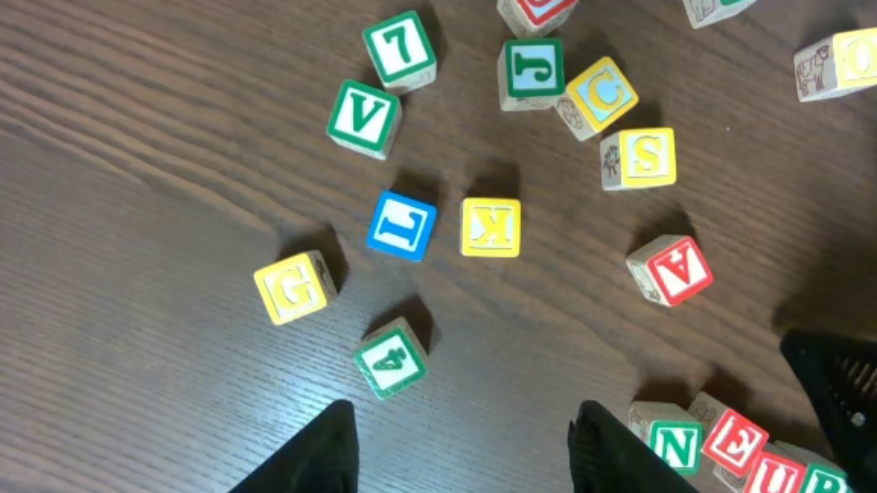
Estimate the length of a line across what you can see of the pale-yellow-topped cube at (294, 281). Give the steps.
True size: about 3.0 cm
Opposite edges: (285, 259), (307, 314)
Size in pixels = sqrt((307 - 285)^2 + (314 - 259)^2) = 59 px
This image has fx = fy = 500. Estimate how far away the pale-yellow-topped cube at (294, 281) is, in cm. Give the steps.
Distance = focal length * true size / size in pixels = 500 * 3.0 / 59 = 25.4 cm
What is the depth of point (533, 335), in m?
0.293
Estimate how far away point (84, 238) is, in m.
0.275
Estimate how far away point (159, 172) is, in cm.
27.6
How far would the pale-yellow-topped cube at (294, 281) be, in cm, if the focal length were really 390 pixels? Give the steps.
Distance = focal length * true size / size in pixels = 390 * 3.0 / 59 = 19.8 cm
